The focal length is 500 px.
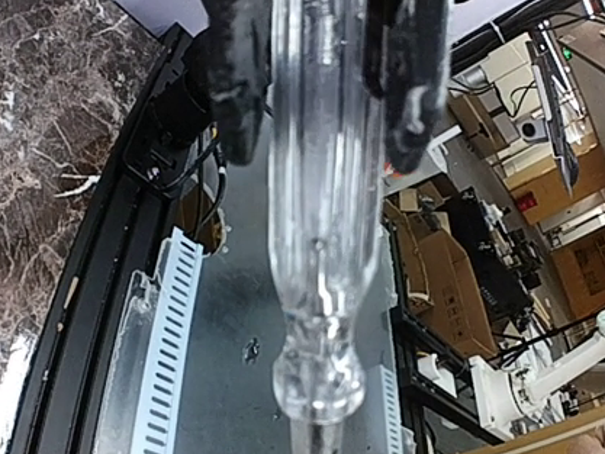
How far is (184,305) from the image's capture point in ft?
1.43

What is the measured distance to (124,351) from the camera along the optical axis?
35.9cm

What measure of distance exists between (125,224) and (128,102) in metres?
0.15

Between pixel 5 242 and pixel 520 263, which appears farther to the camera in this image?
pixel 520 263

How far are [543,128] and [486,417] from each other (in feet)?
1.74

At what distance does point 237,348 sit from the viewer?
0.47 metres

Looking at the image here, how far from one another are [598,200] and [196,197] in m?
4.73

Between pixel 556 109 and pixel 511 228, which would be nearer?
pixel 556 109

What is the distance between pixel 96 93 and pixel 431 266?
1.98m

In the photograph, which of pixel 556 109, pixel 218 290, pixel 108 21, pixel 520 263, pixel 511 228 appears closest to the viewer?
pixel 218 290

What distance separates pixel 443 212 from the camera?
3589 mm

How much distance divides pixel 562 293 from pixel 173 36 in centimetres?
463.1

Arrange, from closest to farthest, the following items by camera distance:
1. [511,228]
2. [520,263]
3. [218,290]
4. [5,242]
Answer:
[5,242], [218,290], [520,263], [511,228]

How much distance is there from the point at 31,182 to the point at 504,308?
3.52m

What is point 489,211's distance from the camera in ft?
12.18

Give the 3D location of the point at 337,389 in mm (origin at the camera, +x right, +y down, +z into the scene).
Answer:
(5, 23, 67)

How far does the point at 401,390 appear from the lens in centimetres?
69.2

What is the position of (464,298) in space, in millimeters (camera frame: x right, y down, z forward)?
(693, 302, 2036)

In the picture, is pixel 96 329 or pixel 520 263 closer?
pixel 96 329

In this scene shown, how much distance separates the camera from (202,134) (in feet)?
1.76

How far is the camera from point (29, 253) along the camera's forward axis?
0.33m

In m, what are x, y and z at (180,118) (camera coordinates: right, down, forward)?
(-0.123, -0.110, 0.486)

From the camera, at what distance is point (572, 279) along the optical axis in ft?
14.40
